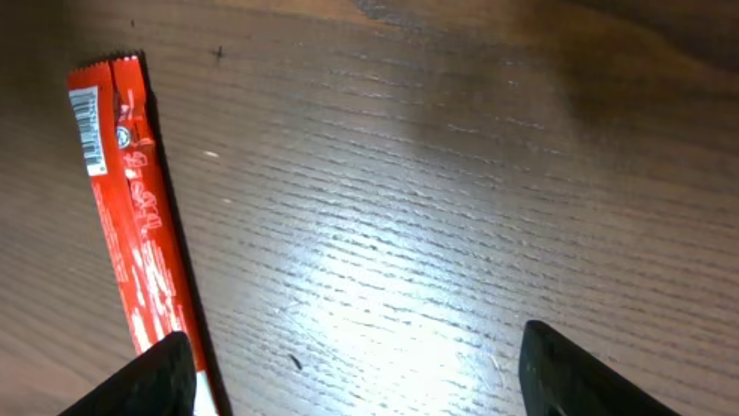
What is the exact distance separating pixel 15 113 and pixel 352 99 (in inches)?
5.82

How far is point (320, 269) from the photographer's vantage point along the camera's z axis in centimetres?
17.2

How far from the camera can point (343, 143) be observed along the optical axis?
0.16 meters

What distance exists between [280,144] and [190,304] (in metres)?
0.08

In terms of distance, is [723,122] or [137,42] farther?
[137,42]

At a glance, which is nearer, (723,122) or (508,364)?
(723,122)

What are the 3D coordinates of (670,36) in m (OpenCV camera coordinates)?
(0.077, -0.044, 0.127)

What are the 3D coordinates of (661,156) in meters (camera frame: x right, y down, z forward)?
(0.079, -0.014, 0.134)

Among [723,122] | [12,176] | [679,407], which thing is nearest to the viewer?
[723,122]

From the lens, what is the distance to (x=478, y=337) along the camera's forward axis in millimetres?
162

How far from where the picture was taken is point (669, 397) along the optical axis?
0.15 meters

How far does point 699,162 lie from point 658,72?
0.03 metres

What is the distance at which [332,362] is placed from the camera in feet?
0.59

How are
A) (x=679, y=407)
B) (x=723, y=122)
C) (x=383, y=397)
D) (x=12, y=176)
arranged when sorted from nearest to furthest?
(x=723, y=122), (x=679, y=407), (x=383, y=397), (x=12, y=176)

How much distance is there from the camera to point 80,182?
193 millimetres

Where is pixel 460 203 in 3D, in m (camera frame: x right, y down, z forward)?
(0.028, -0.002, 0.153)

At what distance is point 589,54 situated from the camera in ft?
0.43

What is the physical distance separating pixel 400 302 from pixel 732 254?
0.10 metres

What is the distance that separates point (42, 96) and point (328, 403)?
16.6cm

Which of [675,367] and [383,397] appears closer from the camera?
[675,367]

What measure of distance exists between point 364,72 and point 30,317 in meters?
0.20

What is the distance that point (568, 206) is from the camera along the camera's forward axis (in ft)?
0.47

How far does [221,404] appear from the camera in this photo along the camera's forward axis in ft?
0.66
